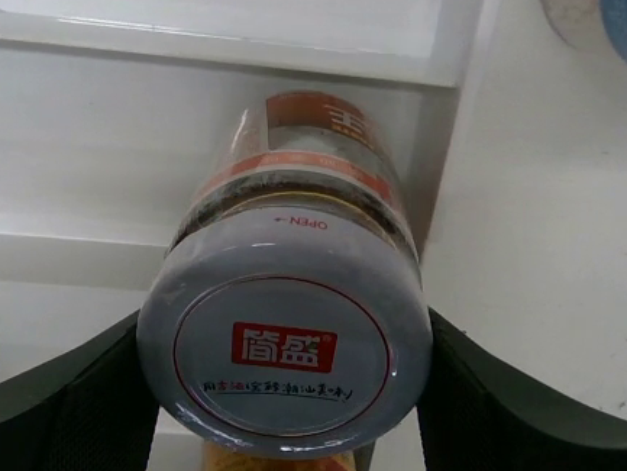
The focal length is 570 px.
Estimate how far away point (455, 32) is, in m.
0.187
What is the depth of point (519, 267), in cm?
23.5
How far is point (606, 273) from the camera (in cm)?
23.8
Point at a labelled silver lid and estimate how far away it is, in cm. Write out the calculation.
Location: (283, 328)
Opposite edges: (138, 331), (429, 331)
Size in the image = 429 - 138 = 291 px
Actual size: about 5.6 cm
Depth = focal length * actual size / size in the image = 570 * 5.6 / 291 = 11.0 cm
